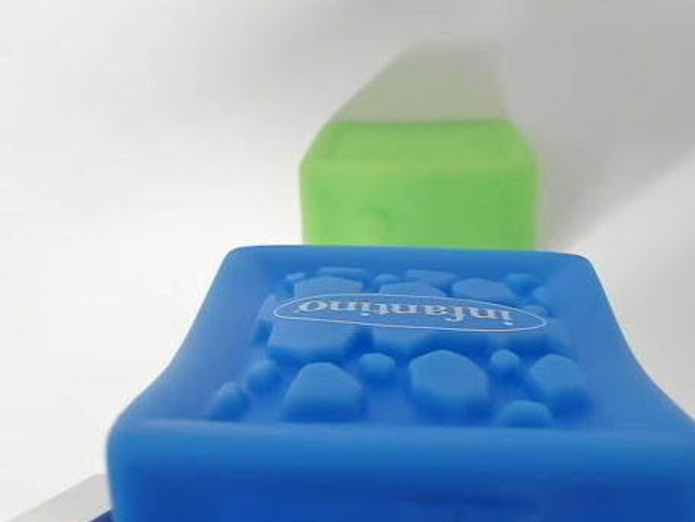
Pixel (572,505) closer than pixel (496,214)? yes
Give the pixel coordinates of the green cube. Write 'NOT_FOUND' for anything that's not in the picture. (418,185)
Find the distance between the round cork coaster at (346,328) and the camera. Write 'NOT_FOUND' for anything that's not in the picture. NOT_FOUND
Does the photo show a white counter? yes
